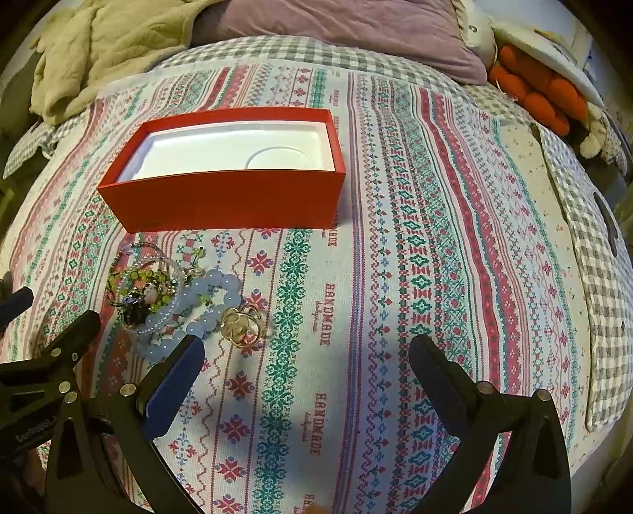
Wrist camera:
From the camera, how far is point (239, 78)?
11.5 inches
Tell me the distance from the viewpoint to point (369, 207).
8.5 inches
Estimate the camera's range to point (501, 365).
6.0 inches
